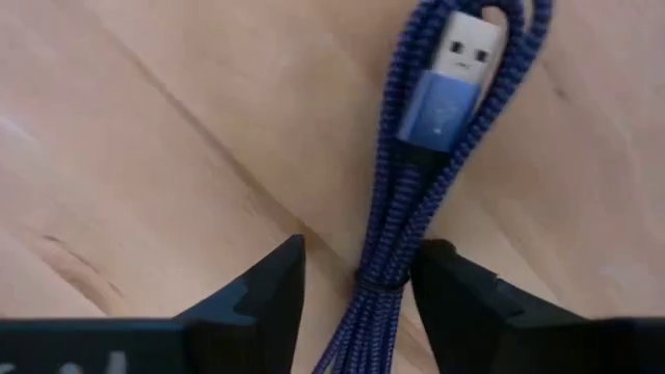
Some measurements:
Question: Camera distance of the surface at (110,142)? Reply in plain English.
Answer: The camera's distance to the surface at (110,142) comes out to 4.3 inches.

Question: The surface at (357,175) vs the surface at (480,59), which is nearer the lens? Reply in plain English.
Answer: Measured from the camera, the closer of the surface at (357,175) and the surface at (480,59) is the surface at (480,59).

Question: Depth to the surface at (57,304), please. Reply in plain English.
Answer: The surface at (57,304) appears at a camera distance of 5.4 inches.

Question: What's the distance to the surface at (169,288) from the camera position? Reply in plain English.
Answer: From the viewpoint of this photo, the surface at (169,288) is 5.0 inches away.

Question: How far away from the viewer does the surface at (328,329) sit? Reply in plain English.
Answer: The photo places the surface at (328,329) at a depth of 4.8 inches.

